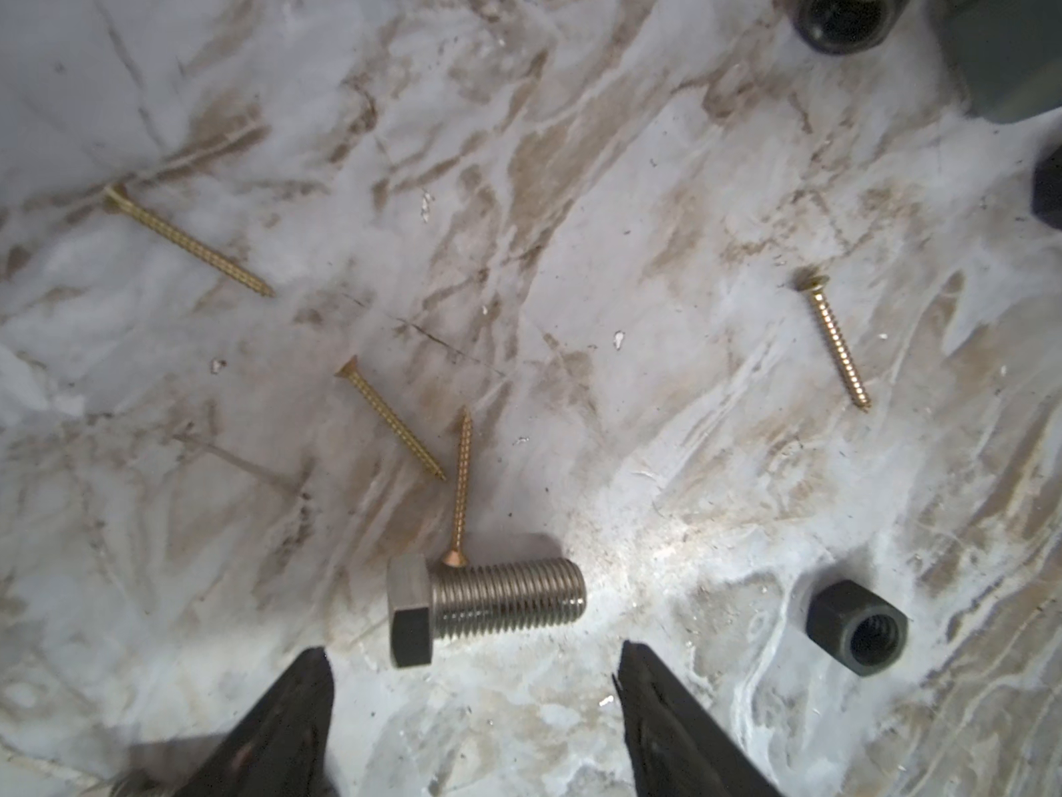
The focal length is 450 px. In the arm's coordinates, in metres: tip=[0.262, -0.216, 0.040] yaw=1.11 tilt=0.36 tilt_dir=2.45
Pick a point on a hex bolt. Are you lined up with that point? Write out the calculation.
Hex bolt: at (444, 603)
Going straight down, the gripper lands at: (470, 632)
Offset right in the image: about -0.006 m
Offset up in the image: about 0.007 m
Image right, in the arm's axes = (cos(yaw), sin(yaw)) = (cos(1.11), sin(1.11)) = (0.445, 0.896)
Image up, in the arm's axes = (-sin(yaw), cos(yaw)) = (-0.896, 0.445)
Move = offset right * image right + offset up * image up = -0.006 * (0.445, 0.896) + 0.007 * (-0.896, 0.445) = (-0.009, -0.002) m
Target = tip + move = (0.262, -0.216) + (-0.009, -0.002) = (0.253, -0.218) m
Distance to move = sqrt((-0.009)^2 + (-0.002)^2) = 0.009 m
Lined up (within 0.02 m)? 0.009 < 0.02, so yes
